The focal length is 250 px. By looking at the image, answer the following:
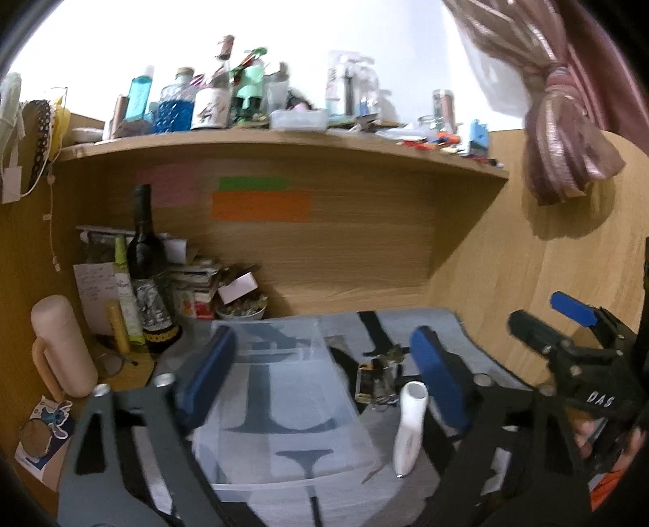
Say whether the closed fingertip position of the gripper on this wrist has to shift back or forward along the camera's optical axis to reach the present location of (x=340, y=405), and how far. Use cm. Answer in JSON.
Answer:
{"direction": "forward", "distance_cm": 13.0}

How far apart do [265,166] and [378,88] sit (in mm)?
289

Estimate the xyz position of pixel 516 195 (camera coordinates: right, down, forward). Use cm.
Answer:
(33.6, -11.8, 32.9)

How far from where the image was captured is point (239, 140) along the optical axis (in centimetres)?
24.9

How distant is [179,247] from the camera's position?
0.357 meters

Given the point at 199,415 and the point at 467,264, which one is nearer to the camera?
the point at 199,415

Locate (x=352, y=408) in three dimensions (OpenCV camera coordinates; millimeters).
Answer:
(29, 154, 229)

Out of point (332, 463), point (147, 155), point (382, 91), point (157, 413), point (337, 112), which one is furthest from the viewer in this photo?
point (382, 91)

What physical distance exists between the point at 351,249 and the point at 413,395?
343 mm

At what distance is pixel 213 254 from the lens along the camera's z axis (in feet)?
1.603

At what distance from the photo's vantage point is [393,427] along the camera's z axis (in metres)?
0.264

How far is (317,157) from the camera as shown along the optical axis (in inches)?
16.66

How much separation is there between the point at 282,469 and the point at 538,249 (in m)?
0.471

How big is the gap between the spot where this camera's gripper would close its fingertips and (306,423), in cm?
22.0

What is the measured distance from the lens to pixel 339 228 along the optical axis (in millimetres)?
534

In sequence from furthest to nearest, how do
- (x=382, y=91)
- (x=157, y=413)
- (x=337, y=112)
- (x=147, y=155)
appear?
(x=382, y=91)
(x=337, y=112)
(x=147, y=155)
(x=157, y=413)

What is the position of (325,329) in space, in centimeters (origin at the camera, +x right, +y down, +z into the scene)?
(0.2, 13.1, 48.0)

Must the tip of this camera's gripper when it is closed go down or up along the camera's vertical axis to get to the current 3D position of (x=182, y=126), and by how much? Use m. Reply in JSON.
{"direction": "up", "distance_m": 0.216}

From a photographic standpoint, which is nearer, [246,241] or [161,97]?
[161,97]

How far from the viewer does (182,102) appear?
24.1 centimetres

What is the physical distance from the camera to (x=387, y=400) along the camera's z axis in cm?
30.8

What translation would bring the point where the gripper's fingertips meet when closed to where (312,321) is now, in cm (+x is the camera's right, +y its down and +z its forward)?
(-1.9, 5.5, 24.5)

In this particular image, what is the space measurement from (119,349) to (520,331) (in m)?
0.556

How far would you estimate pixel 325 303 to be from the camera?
1.904 ft

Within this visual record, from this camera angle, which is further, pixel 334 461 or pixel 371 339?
pixel 371 339

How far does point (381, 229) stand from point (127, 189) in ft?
1.903

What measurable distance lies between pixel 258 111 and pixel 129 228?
0.375 meters
